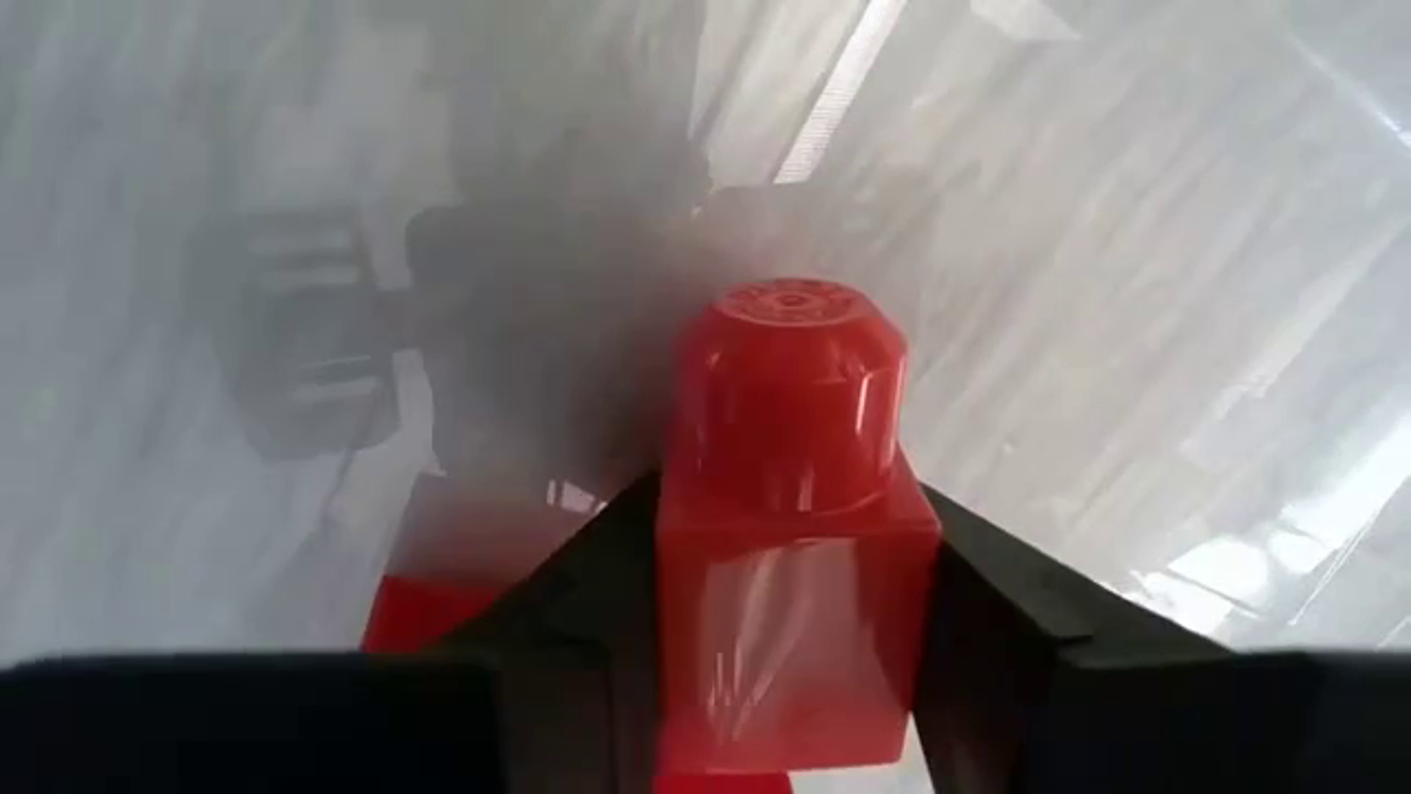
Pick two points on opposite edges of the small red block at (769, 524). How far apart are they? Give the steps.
True span: about 3.1 cm
Edges: (658, 524), (938, 524)
Span in the image = 938 - 658 = 280 px
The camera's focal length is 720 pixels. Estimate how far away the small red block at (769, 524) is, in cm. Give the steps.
Distance from the camera = focal length * true span / span in the image = 720 * 3.1 / 280 = 8.0 cm
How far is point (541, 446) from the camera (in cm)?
10.6
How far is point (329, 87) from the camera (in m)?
0.08
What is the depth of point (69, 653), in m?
0.11
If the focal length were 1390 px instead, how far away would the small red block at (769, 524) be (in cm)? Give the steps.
Distance from the camera = focal length * true span / span in the image = 1390 * 3.1 / 280 = 15.4 cm
